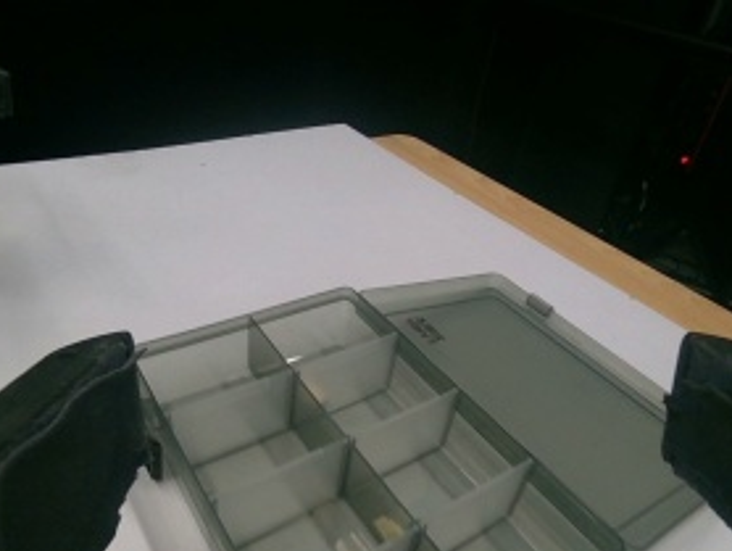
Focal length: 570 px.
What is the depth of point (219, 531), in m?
0.20
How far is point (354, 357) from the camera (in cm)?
29.4
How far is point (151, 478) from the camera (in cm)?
26.2
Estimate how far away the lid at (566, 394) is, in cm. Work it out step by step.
True span ~ 19.7 cm
Edges: (444, 281), (691, 511)
Apparent span = sqrt((691 - 444)**2 + (511 - 281)**2) = 338 px
Distance = focal length * true span / apparent span = 570 * 19.7 / 338 = 33.2 cm
